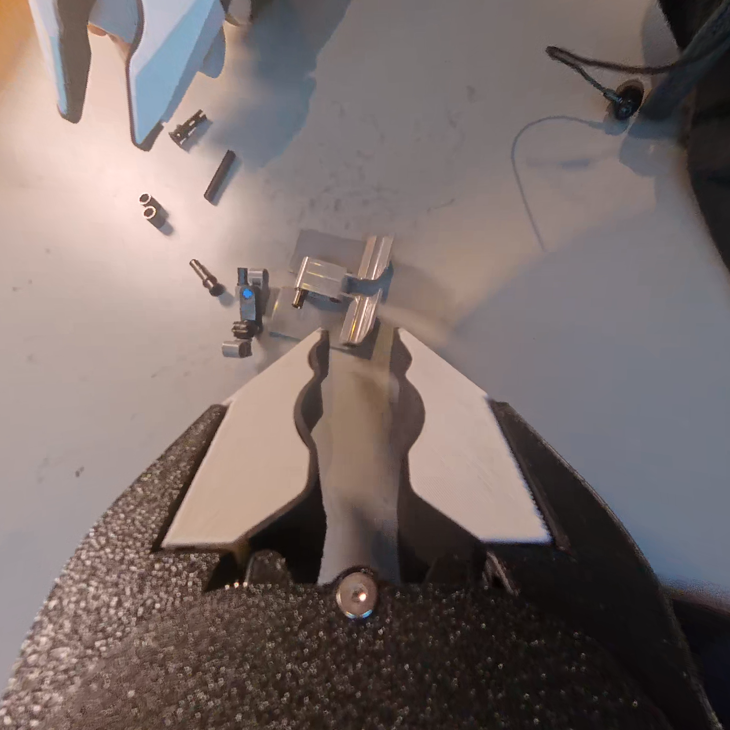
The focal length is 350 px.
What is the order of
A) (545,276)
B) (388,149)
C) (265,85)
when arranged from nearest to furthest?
1. (545,276)
2. (388,149)
3. (265,85)

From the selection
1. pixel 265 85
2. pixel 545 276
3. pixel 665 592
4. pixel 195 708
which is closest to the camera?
pixel 195 708

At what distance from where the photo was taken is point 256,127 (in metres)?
0.21

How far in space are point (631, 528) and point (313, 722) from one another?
144mm

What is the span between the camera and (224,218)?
0.19 meters

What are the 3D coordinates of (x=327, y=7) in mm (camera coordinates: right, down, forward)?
(-23, -221, 222)

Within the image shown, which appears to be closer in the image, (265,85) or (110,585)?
(110,585)

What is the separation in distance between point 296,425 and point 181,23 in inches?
6.41

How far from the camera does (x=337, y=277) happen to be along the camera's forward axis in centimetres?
16.3

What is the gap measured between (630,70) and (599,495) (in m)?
0.21

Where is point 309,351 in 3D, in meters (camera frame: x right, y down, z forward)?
(-0.018, -0.005, 0.119)

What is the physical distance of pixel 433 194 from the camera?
0.18 m

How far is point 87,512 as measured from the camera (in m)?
0.16

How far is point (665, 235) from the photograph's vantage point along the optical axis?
16.0 centimetres

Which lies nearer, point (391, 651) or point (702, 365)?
point (391, 651)

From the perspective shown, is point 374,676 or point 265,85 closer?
point 374,676

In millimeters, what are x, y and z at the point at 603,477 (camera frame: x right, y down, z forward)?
(95, 45, 139)

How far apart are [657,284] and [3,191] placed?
0.36 meters

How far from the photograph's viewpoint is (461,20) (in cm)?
20.6

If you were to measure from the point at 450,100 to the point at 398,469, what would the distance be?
0.20 m

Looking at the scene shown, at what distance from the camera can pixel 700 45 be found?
0.14 metres

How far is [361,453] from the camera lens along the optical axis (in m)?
0.15

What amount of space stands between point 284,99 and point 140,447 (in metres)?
0.21
